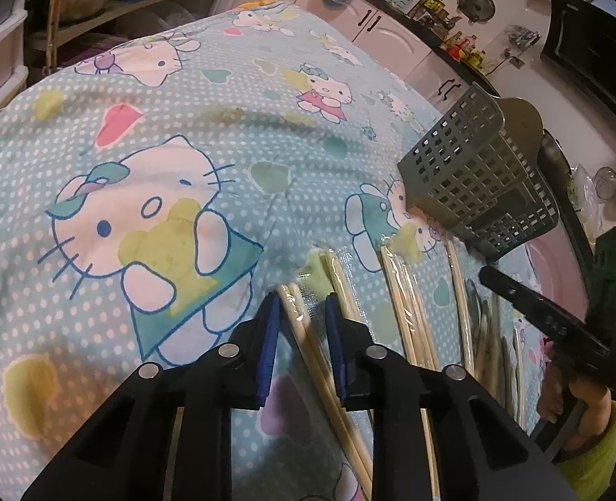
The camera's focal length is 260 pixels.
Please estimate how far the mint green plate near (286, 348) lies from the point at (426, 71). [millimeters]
not in the image

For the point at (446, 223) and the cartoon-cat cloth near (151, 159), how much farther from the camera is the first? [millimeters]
129 millimetres

